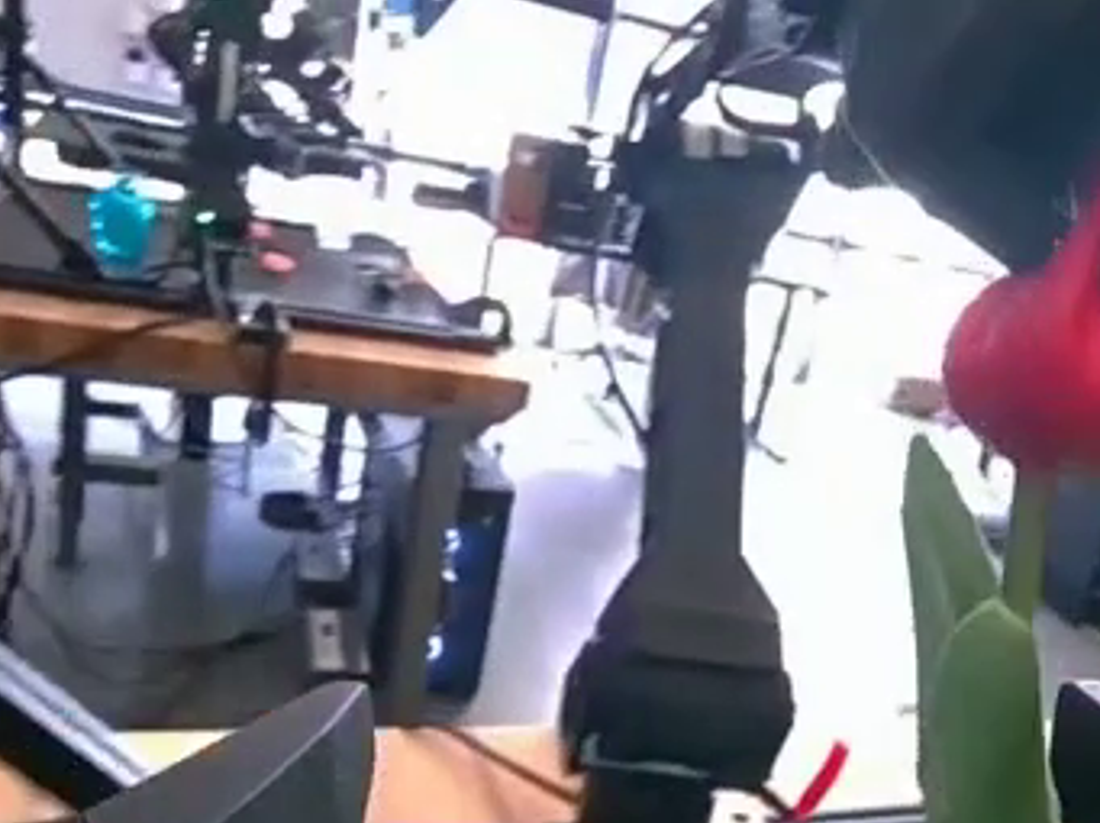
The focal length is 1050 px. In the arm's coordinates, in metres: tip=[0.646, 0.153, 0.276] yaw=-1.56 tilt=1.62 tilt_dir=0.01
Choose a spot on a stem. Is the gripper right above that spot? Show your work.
Stem: pixel (1037, 482)
Going straight down, the gripper lands: below the picture
Gap right in the picture ≈ 0.033 m
Gap up in the picture ≈ 0.028 m
Picture right, in the arm's axes = (cos(yaw), sin(yaw)) = (cos(-1.56), sin(-1.56)) = (0.011, -1.000)
Picture up, in the arm's axes = (-sin(yaw), cos(yaw)) = (1.000, 0.011)
Move = gap right × picture right + gap up × picture up = 0.033 × (0.011, -1.000) + 0.028 × (1.000, 0.011) = (0.028, -0.033) m
New position = tip + move = (0.646, 0.153) + (0.028, -0.033) = (0.674, 0.120) m
Distance to move = √(0.028² + (-0.033)²) = 0.043 m
Lined up (within 0.02 m)? 0.043 ≥ 0.02, so no
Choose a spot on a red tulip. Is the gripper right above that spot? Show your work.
Red tulip: pixel (1066, 388)
Going straight down, the gripper lands: below the picture
Gap right in the picture ≈ 0.032 m
Gap up in the picture ≈ 0.024 m
Picture right, in the arm's axes = (cos(yaw), sin(yaw)) = (cos(-1.56), sin(-1.56)) = (0.011, -1.000)
Picture up, in the arm's axes = (-sin(yaw), cos(yaw)) = (1.000, 0.011)
Move = gap right × picture right + gap up × picture up = 0.032 × (0.011, -1.000) + 0.024 × (1.000, 0.011) = (0.024, -0.032) m
New position = tip + move = (0.646, 0.153) + (0.024, -0.032) = (0.670, 0.121) m
Distance to move = √(0.024² + (-0.032)²) = 0.040 m
Lined up (within 0.02 m)? 0.040 ≥ 0.02, so no
